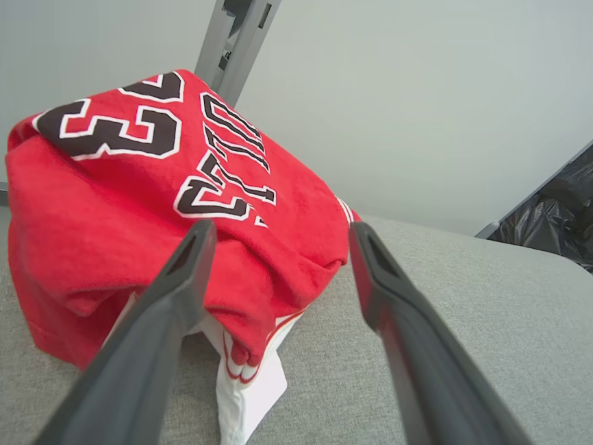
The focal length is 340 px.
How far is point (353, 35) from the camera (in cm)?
54.6
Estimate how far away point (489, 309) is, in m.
0.399
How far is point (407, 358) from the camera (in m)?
0.066
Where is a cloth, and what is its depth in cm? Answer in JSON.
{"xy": [140, 160], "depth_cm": 17.5}
